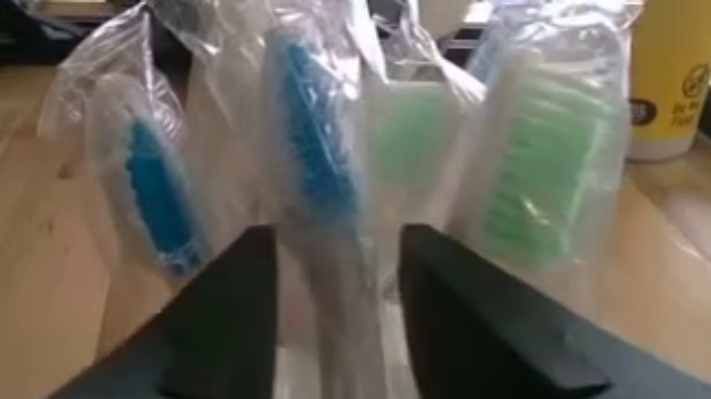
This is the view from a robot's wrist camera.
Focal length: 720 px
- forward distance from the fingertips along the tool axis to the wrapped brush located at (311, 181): 0.016 metres.
